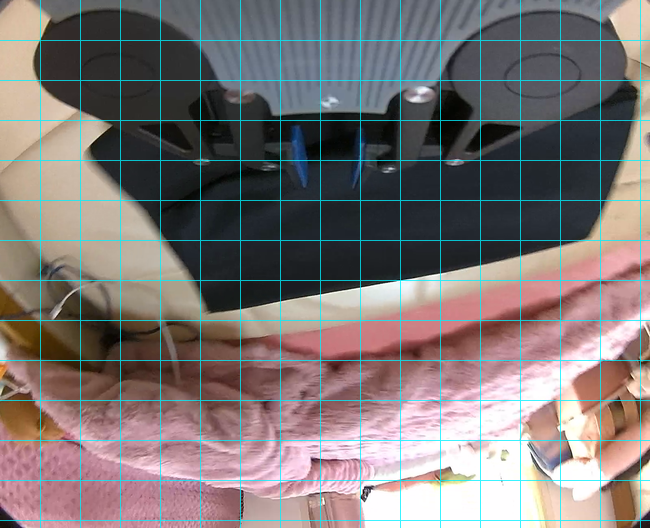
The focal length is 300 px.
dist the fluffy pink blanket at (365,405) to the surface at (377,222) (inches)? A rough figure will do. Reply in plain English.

roughly 12 inches

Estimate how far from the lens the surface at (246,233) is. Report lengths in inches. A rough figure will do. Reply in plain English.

It's roughly 8 inches from the lens.

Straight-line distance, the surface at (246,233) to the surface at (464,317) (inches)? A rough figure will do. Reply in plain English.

I get 13 inches.

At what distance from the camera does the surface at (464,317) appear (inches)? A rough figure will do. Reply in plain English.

Close to 16 inches.

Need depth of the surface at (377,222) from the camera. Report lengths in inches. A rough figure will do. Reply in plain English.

Roughly 8 inches.

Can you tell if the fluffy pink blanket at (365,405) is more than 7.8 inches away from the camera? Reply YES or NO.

YES

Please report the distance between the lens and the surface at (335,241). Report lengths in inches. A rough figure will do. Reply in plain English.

Estimated at 9 inches.

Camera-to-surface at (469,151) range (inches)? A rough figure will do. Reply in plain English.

Looks like 3 inches.

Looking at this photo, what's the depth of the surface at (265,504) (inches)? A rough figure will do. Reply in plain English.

Maybe 76 inches.

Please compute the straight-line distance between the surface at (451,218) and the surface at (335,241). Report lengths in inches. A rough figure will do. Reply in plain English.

I get 4 inches.

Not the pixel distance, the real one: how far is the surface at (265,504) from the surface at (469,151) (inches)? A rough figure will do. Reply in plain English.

About 115 inches apart.

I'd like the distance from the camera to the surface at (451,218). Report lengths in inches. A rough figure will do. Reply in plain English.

It's about 9 inches away.

